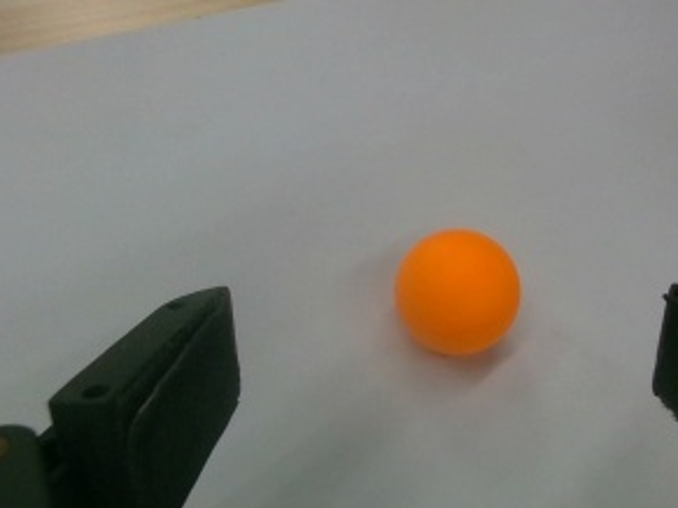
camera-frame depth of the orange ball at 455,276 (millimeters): 147
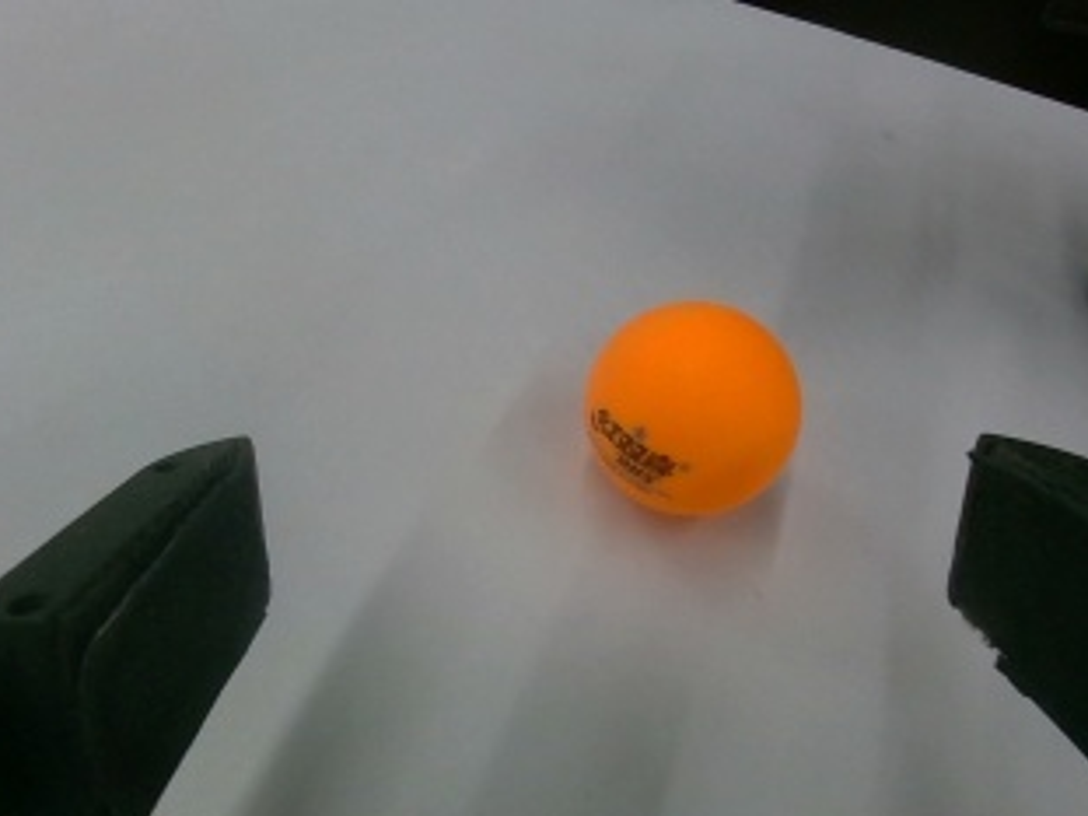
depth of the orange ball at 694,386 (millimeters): 127
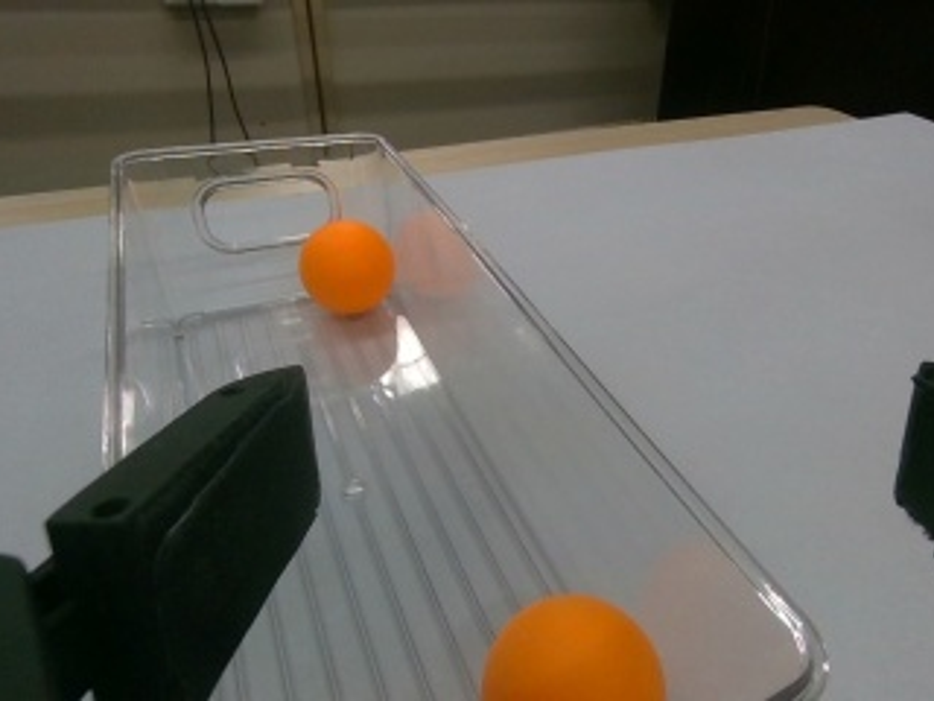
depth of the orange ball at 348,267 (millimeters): 263
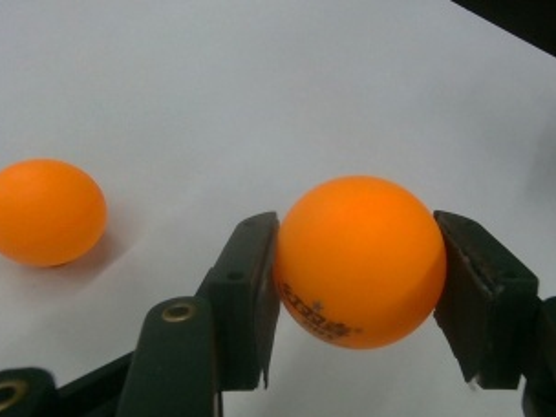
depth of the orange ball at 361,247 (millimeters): 67
